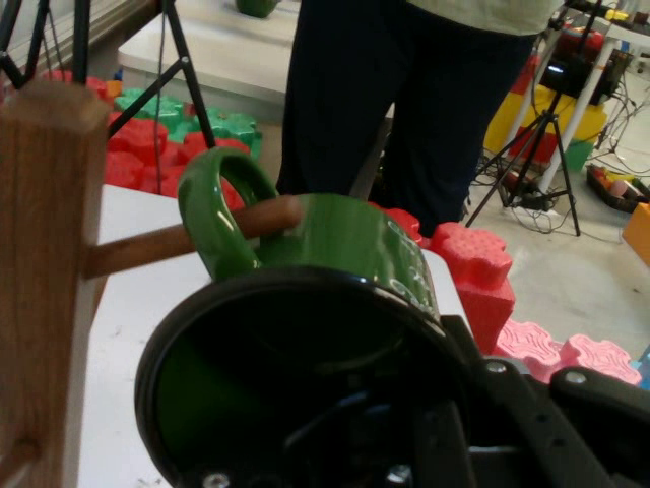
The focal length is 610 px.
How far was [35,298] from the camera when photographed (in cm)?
17.7

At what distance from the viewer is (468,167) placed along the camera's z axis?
1.165 metres

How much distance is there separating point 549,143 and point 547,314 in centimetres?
120.3

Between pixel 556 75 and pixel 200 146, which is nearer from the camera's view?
pixel 200 146

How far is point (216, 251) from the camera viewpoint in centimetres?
14.6

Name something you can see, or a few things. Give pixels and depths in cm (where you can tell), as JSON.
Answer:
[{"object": "green mug", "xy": [345, 239]}, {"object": "person", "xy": [427, 92], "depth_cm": 106.5}, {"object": "peg", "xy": [153, 245], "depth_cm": 17.8}]

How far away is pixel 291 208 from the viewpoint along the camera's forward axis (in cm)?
17.1

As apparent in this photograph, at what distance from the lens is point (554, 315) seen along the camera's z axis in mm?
1952

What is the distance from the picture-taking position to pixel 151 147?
1.083 metres

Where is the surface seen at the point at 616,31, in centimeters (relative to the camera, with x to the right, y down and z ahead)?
(110.2, -80.6, 234.7)

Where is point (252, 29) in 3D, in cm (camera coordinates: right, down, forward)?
(-20.6, -60.3, 174.1)

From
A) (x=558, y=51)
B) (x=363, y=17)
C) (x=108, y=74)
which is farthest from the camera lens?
(x=558, y=51)

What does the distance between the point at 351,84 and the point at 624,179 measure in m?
2.535

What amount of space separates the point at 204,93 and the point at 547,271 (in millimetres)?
1434

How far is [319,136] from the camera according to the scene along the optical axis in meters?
1.097

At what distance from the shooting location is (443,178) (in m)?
1.154

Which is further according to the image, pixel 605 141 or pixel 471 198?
pixel 605 141

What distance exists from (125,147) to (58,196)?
37.94 inches
